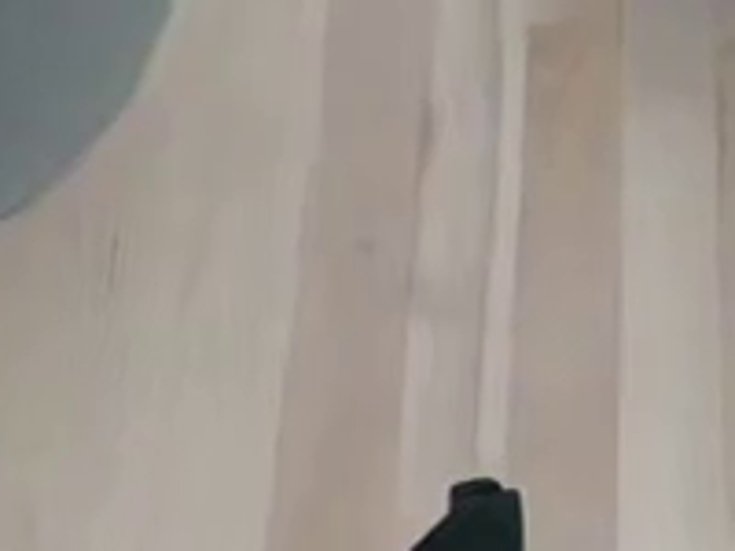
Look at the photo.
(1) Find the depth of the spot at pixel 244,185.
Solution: That's 52.0 cm.
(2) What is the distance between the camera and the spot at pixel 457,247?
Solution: 51.3 cm, roughly.
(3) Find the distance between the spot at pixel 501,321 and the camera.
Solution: I'd estimate 50.0 cm.
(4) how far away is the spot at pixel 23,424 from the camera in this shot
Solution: I'd estimate 46.6 cm.
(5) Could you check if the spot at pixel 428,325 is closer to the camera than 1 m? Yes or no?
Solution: yes
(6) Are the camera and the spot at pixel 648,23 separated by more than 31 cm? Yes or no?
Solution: yes
